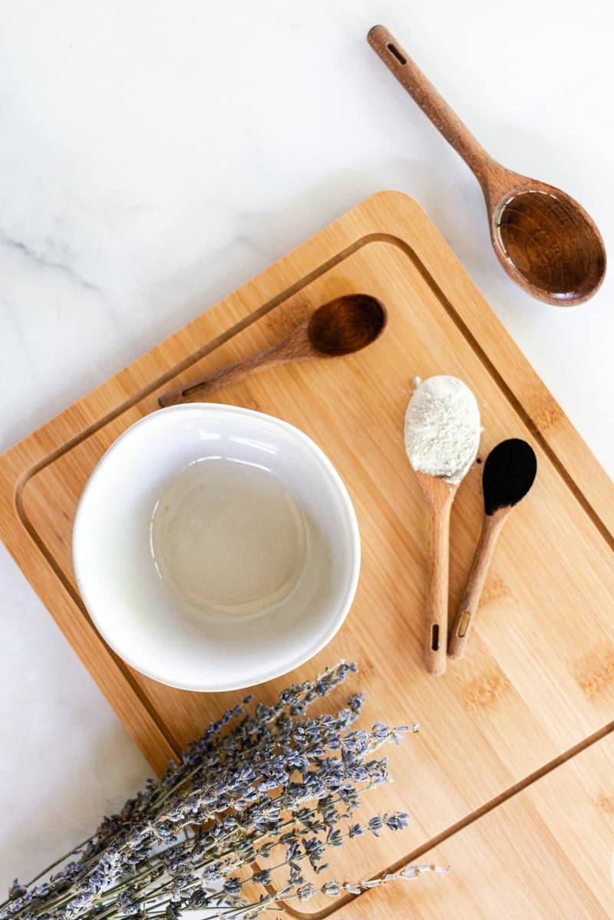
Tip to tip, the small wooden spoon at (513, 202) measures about 6.5 inches.
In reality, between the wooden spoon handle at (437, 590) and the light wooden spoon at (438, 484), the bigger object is the light wooden spoon.
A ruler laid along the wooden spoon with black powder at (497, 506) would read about 4.1 inches.
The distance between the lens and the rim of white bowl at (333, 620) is 17.3 inches.
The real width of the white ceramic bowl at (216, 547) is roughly 5.0 inches.
